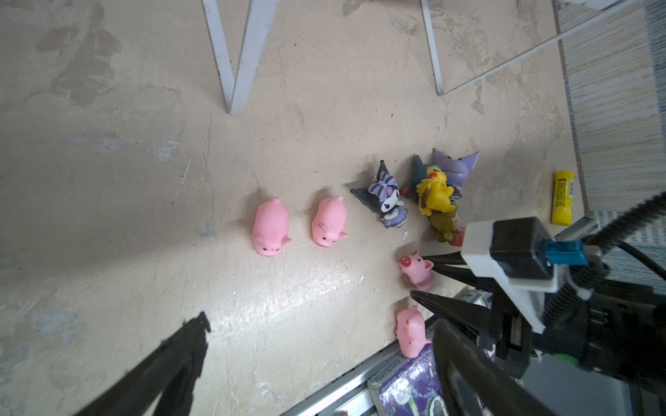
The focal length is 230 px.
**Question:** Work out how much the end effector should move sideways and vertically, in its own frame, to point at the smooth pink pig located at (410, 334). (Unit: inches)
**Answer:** To center the smooth pink pig located at (410, 334) on the tool axis, the gripper moves 4.0 in to the right and 5.9 in down.

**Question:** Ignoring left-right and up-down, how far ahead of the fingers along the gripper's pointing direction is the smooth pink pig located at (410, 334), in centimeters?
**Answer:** I'd say 10.5 cm.

